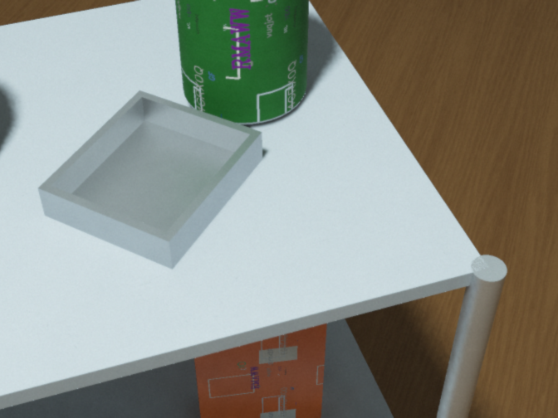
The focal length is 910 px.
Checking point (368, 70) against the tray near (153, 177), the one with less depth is the tray near (153, 177).
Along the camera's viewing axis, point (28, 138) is 518 mm out.
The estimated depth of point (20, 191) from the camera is 486 mm.
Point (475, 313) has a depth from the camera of 461 mm.
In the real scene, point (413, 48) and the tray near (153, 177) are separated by 962 mm, point to point.
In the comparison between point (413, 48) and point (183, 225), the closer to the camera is point (183, 225).
